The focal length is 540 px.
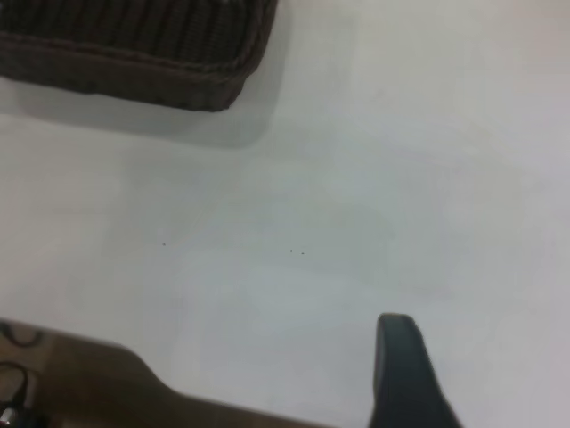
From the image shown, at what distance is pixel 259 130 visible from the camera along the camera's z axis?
1.698ft

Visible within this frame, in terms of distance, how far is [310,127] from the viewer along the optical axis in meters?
0.519

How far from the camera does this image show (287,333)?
42.9 cm

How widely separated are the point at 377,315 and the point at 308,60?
0.896 ft

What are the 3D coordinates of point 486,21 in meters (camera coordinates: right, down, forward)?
(0.218, -0.209, 0.579)

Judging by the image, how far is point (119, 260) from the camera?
1.500 feet

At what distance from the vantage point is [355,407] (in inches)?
15.93

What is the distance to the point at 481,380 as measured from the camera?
41.3 centimetres

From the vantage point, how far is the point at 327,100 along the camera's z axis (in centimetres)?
53.4

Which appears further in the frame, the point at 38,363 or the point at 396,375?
the point at 38,363

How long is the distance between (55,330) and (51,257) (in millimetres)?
64

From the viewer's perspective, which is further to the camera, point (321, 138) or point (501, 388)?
point (321, 138)

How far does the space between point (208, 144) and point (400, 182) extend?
18.1 centimetres

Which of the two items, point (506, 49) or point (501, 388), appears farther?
point (506, 49)

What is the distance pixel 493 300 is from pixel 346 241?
0.127 meters

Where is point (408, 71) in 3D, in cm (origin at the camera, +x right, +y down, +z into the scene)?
(12.9, -14.8, 54.9)

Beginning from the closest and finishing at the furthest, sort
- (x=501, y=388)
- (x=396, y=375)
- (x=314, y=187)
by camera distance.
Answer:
(x=396, y=375) < (x=501, y=388) < (x=314, y=187)

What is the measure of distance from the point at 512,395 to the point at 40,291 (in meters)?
0.378

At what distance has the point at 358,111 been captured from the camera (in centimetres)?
52.7

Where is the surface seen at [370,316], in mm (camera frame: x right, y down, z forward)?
(73, 78, 435)

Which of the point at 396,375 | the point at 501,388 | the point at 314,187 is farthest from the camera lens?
the point at 314,187

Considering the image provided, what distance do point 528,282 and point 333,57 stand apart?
0.937 feet

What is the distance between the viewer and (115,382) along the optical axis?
44.8cm
